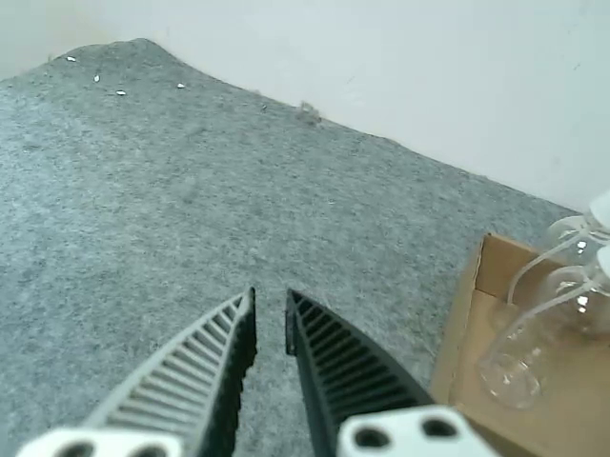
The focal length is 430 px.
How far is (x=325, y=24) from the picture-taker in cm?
47.8

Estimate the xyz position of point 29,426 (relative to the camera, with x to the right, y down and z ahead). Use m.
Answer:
(-0.144, 0.101, 0.224)

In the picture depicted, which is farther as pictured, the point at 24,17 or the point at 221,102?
the point at 24,17

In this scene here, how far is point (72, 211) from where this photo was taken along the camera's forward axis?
328 millimetres

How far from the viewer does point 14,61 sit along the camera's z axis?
0.76 metres

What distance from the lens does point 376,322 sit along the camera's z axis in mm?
319

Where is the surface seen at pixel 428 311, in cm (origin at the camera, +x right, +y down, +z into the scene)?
(9.7, 6.2, 33.5)

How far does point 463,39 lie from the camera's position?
42.2 centimetres

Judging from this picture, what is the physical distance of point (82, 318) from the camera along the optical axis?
10.50 inches

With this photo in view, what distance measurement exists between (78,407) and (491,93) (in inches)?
17.51

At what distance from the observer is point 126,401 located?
3.30 inches

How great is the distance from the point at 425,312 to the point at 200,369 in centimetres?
27.0

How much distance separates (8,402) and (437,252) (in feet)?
1.07

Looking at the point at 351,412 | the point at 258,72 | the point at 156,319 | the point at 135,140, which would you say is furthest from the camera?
the point at 258,72

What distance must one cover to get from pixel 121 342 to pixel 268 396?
0.310 ft

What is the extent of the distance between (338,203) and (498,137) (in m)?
0.20

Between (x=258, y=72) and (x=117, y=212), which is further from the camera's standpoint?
(x=258, y=72)

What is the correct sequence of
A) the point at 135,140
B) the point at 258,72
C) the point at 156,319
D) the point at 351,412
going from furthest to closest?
the point at 258,72, the point at 135,140, the point at 156,319, the point at 351,412

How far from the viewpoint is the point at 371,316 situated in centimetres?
32.2

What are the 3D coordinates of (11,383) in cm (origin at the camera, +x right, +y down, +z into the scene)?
(-16.2, 8.4, 23.8)

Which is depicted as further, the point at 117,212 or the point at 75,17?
the point at 75,17

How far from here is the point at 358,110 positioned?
1.719 feet

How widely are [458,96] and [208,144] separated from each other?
268mm
